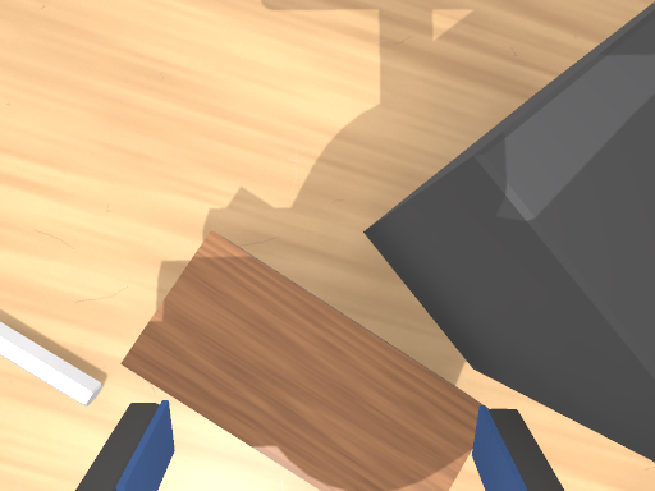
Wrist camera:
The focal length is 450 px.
Operator: Now determine: the box at <552, 243> or point <426, 243>, which is farther from the camera?
Robot: point <426, 243>
Operator: Which is closer to where the photo was taken from, the block at <302, 379> or point <380, 65>?
Robot: block at <302, 379>
Operator: Is it point <207, 324> or point <599, 331> that's closer to the camera?
Robot: point <599, 331>
Operator: Tell me the distance between the camera and point <375, 49>. Use inches.
Robot: 6.2
Operator: Straight-line distance, point <150, 193> to the block at <302, 379>, in inches?
Robot: 3.1
Operator: Of point <150, 193> and point <276, 420>, which one is farther from the camera?
Robot: point <150, 193>
Operator: How long would a straight line from point <426, 243> to the box at <552, 243> be, in inches?
Robot: 1.7
